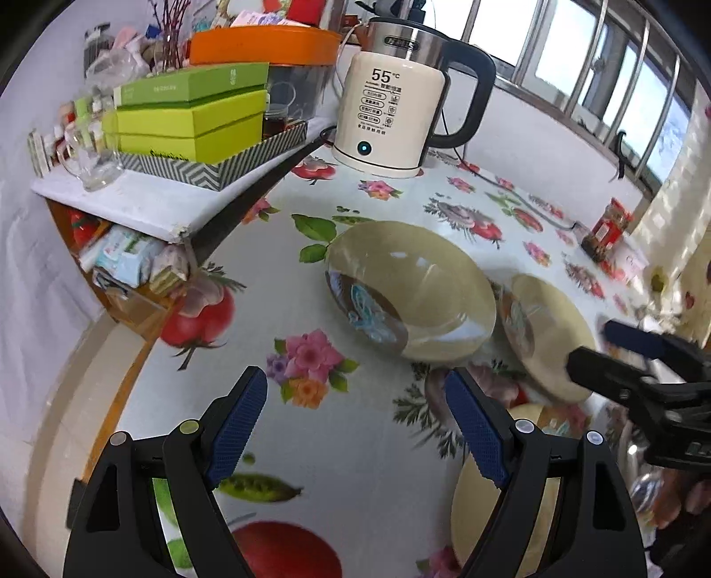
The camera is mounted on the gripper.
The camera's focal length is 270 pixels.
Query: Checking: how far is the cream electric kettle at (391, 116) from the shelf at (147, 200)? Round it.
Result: 33cm
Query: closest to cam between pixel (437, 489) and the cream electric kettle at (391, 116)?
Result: pixel (437, 489)
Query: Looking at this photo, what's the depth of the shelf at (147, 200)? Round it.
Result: 26cm
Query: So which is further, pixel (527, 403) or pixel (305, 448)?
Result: pixel (527, 403)
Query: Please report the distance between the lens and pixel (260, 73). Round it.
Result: 27cm
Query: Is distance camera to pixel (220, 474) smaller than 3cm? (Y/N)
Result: N
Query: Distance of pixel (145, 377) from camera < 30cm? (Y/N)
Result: Y
